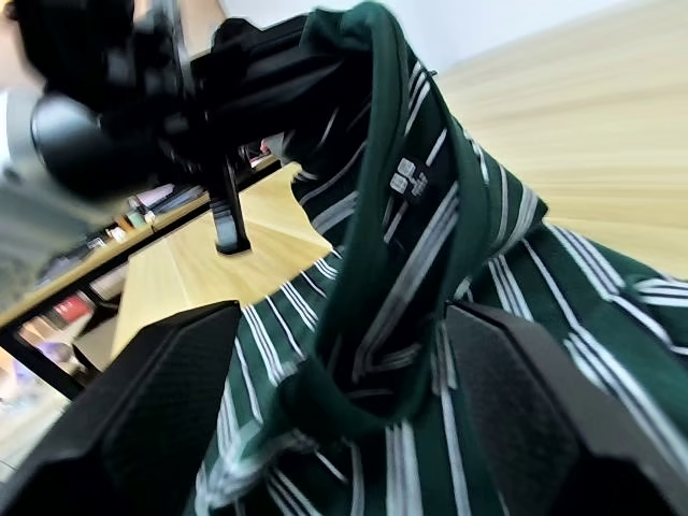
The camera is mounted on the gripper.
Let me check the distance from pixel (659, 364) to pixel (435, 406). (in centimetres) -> 7.7 centimetres.
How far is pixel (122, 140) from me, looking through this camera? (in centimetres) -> 15.6 centimetres.
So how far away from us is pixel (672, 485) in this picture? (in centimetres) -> 4.3 centimetres.
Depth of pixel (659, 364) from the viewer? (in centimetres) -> 10.8 centimetres.
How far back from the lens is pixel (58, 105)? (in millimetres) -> 155 millimetres.
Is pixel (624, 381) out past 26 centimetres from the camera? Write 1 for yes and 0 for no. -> 0
